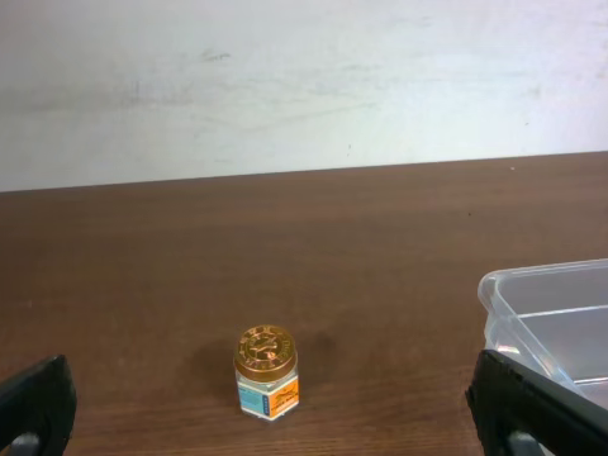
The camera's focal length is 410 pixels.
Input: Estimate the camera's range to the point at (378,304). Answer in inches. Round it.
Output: 14in
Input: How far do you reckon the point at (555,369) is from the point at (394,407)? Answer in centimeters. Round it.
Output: 12cm
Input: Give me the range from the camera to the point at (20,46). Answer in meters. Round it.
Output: 0.51m
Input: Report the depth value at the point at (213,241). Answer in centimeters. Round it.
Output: 46cm
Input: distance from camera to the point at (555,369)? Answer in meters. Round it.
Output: 0.19m
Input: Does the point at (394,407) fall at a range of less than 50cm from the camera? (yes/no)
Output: yes
